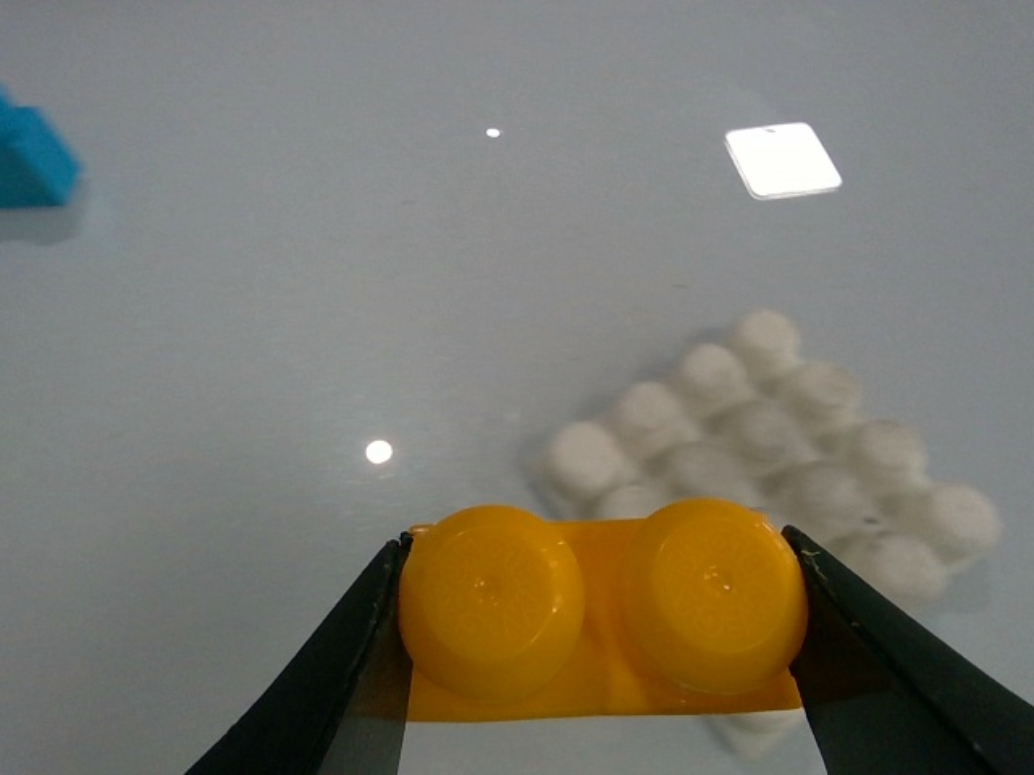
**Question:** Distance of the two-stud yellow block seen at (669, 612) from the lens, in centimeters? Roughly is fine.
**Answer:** 9 centimetres

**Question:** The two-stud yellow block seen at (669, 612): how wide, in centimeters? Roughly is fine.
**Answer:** 3 centimetres

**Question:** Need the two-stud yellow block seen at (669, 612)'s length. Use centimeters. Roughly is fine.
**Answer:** 5 centimetres

